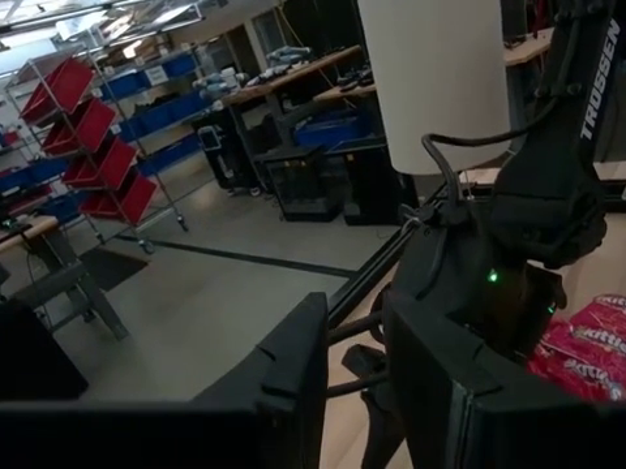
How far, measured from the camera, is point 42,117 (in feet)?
11.089

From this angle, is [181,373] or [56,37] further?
[56,37]

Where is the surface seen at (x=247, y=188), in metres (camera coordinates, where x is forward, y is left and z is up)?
(4.321, 0.674, 0.473)

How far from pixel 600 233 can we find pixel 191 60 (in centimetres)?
545.4

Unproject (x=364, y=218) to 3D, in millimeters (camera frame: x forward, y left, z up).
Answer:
(2842, -344, 109)

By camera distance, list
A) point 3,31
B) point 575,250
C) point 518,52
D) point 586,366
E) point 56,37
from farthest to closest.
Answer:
point 56,37, point 3,31, point 518,52, point 586,366, point 575,250

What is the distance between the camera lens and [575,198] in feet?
0.930

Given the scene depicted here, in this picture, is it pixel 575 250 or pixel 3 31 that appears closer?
pixel 575 250

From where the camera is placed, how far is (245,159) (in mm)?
4054

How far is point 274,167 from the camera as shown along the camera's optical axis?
3.217m

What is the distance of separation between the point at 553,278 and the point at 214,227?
148.22 inches

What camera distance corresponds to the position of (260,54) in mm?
4890

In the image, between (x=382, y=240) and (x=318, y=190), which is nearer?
(x=382, y=240)

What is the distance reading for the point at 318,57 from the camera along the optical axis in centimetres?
393.1

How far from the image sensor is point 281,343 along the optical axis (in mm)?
75

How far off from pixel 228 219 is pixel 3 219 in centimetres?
185.4

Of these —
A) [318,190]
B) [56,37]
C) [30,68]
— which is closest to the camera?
[318,190]

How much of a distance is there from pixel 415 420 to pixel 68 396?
2.619 meters

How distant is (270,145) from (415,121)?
11.146 ft

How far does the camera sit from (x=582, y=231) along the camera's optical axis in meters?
0.279

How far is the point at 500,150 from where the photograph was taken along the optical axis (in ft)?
1.674

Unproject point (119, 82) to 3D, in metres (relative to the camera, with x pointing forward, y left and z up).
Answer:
(4.632, 2.139, 1.677)

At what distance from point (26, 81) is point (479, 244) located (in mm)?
4261
